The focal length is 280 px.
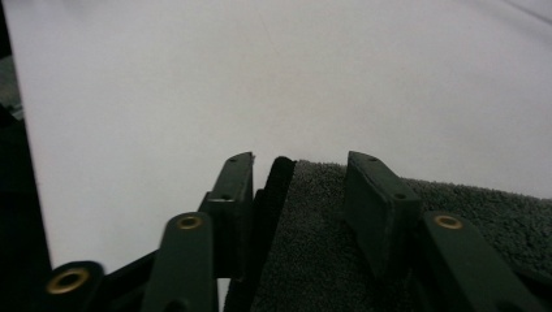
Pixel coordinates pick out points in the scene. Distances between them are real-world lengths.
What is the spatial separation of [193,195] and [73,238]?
0.061 m

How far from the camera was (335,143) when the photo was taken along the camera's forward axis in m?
0.142

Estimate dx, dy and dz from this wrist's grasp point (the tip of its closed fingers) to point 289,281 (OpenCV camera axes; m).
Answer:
(-0.004, 0.032, -0.025)

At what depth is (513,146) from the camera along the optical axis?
129mm

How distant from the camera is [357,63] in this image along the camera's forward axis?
0.166 metres

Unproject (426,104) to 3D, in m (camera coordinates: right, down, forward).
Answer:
(0.078, -0.026, 0.146)

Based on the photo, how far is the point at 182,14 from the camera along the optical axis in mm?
213

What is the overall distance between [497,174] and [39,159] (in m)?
0.238

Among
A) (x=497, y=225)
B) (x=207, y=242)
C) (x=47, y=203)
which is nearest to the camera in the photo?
(x=207, y=242)

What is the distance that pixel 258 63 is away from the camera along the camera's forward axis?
0.177m

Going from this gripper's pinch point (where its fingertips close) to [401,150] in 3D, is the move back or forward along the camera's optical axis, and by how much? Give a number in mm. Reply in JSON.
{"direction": "forward", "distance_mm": 23}

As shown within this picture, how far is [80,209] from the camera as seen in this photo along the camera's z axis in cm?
14.3

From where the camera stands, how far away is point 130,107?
0.173 metres

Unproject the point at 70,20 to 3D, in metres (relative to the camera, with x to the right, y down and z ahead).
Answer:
(-0.168, -0.112, 0.231)

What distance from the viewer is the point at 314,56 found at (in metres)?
0.173

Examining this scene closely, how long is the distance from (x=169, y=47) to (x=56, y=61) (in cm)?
8.8

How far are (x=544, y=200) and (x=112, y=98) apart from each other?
0.732ft

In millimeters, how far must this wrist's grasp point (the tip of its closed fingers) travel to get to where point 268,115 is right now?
54

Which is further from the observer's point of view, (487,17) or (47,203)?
(487,17)

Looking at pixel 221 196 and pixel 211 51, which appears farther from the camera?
pixel 211 51

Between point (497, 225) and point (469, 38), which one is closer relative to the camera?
point (497, 225)

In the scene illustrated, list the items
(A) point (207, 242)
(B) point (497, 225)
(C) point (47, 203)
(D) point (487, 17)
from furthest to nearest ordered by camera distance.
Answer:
(D) point (487, 17), (C) point (47, 203), (B) point (497, 225), (A) point (207, 242)

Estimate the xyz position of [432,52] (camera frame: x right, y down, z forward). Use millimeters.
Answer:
(91, -60, 162)

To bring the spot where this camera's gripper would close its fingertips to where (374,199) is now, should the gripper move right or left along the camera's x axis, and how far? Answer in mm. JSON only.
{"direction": "right", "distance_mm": 18}

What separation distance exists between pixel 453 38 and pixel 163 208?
18.7 cm

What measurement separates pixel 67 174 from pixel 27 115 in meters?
0.065

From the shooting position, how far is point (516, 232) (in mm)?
90
